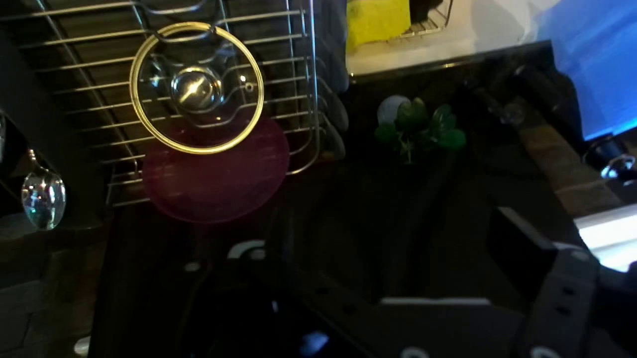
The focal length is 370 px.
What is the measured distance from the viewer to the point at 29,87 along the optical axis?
0.398m

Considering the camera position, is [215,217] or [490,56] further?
[490,56]

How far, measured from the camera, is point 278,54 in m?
0.465

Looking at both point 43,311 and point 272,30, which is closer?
point 272,30

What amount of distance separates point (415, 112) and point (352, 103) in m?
0.098

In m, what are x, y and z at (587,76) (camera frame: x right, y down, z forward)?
(0.364, -0.142, 0.499)

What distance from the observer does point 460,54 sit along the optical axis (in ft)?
1.916

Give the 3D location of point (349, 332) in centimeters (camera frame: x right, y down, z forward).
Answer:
(0.6, 3.2, 7.6)

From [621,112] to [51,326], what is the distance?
0.822m

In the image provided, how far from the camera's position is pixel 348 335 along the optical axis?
75 millimetres

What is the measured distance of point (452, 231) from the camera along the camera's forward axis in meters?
0.511

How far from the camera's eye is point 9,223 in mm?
588

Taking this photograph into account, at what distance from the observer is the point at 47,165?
0.398 metres

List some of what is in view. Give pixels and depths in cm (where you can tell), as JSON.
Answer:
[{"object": "glass lid", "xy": [196, 89]}, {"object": "plate", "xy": [219, 184], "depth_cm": 47.6}, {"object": "spoon", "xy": [43, 198], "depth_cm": 39.5}]

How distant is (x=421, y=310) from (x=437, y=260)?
42.3 cm

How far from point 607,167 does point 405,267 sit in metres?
0.313

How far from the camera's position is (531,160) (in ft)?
1.910
